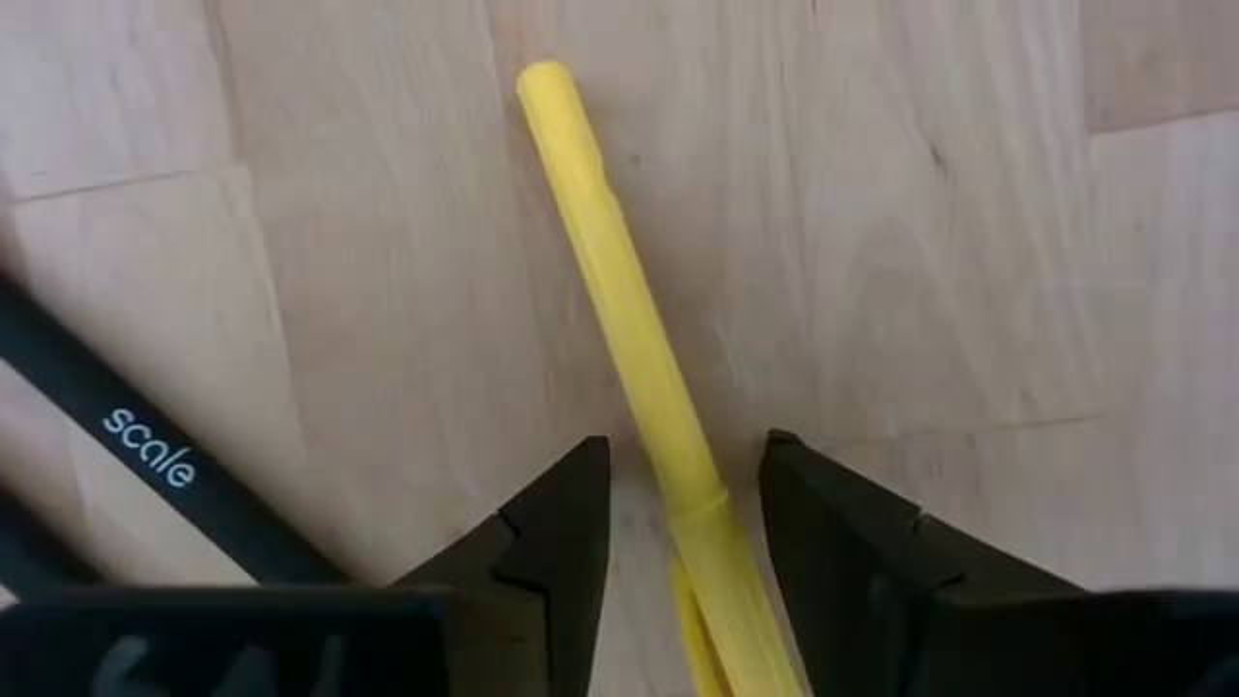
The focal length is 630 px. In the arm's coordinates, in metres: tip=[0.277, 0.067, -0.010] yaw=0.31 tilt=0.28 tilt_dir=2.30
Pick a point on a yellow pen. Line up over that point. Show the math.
Yellow pen: at (628, 332)
Where the gripper would land: (681, 459)
Offset right in the image ≈ -0.008 m
Offset up in the image ≈ 0.023 m
Image right, in the arm's axes = (cos(yaw), sin(yaw)) = (cos(0.31), sin(0.31)) = (0.952, 0.305)
Image up, in the arm's axes = (-sin(yaw), cos(yaw)) = (-0.305, 0.952)
Move = offset right × image right + offset up × image up = -0.008 × (0.952, 0.305) + 0.023 × (-0.305, 0.952) = (-0.015, 0.019) m
New position = tip + move = (0.277, 0.067) + (-0.015, 0.019) = (0.262, 0.086) m
Length of the move = √((-0.015)² + 0.019²) = 0.024 m
Lined up to begin with (within 0.02 m)? 0.024 ≥ 0.02, so no
